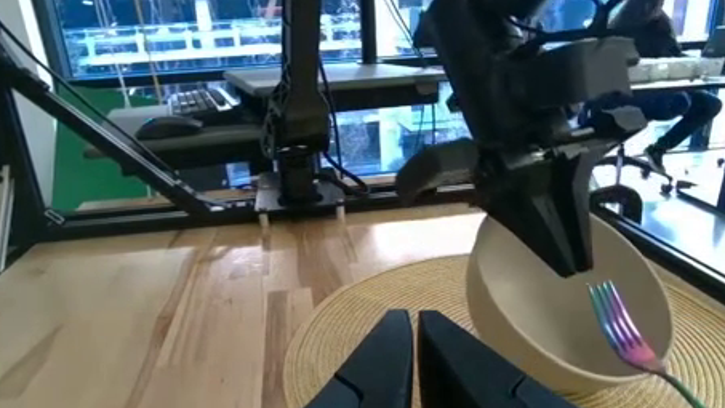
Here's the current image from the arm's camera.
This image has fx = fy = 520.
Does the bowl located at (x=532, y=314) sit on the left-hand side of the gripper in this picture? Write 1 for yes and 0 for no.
0
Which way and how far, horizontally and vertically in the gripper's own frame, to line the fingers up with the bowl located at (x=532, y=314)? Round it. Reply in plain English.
The alignment correction needed for the bowl located at (x=532, y=314) in the tool frame is 11cm right and 14cm down.
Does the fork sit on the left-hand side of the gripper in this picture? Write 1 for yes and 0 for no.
0
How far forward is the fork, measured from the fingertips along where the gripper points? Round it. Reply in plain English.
The approach depth from the fingertips to the fork is about 19cm.
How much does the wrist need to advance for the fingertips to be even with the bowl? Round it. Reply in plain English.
Along where the gripper points, the separation between its tips and the bowl is 26cm.
